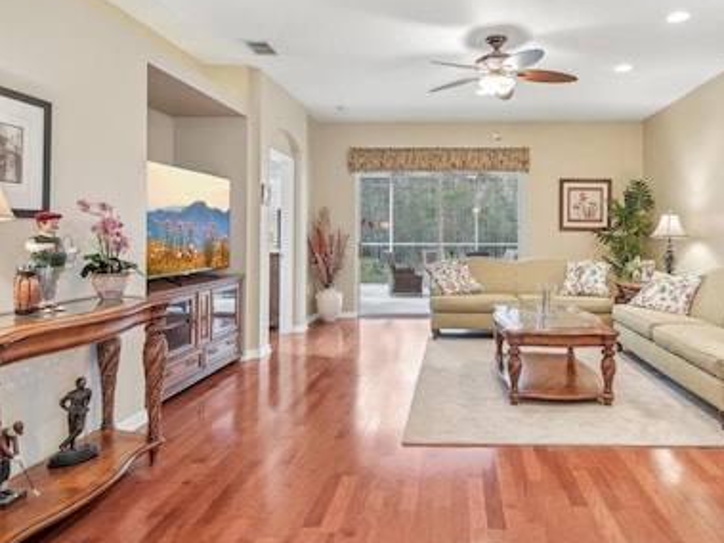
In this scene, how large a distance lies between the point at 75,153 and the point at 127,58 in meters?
0.75

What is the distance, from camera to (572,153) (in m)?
6.78

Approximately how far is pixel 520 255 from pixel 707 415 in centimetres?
417

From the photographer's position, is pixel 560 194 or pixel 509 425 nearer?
pixel 509 425

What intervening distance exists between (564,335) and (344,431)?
5.42ft

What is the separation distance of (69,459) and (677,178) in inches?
241

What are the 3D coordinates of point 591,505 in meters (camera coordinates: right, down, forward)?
(1.07, 1.07, 2.28)

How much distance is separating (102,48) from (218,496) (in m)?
2.55

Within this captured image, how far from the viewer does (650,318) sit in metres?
4.21

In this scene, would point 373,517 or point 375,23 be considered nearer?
point 373,517

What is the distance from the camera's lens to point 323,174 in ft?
24.5

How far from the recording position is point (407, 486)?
8.53ft

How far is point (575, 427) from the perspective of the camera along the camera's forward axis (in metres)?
3.15

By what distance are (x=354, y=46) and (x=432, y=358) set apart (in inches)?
115

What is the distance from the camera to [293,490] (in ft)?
8.74

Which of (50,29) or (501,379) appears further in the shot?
(501,379)

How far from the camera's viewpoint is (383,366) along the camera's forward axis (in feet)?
15.9

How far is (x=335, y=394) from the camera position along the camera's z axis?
13.4 ft

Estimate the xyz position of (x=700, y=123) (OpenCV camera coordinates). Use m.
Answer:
(3.68, -1.60, 4.87)

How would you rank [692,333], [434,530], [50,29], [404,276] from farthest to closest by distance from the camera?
[404,276] → [692,333] → [50,29] → [434,530]

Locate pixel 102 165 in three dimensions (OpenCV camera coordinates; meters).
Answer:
(-1.47, -0.64, 3.29)

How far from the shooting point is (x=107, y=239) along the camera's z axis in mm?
3122

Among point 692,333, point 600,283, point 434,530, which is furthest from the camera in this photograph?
point 600,283
